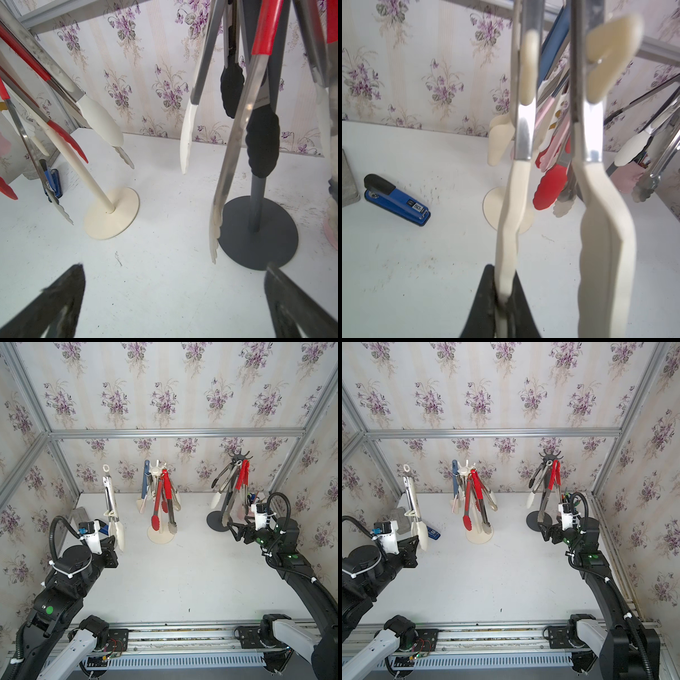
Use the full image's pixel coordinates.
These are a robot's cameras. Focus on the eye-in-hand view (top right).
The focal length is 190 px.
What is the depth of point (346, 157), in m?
0.488
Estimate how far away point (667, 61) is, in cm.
65.2
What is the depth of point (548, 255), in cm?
45.3
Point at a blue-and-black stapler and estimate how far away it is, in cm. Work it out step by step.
Pixel: (397, 200)
Edges: (390, 211), (400, 190)
Size in pixels = √((400 − 390)² + (211 − 190)²) = 23 px
True size ≈ 5.1 cm
Distance = focal length × true size / size in pixels = 190 × 5.1 / 23 = 42.1 cm
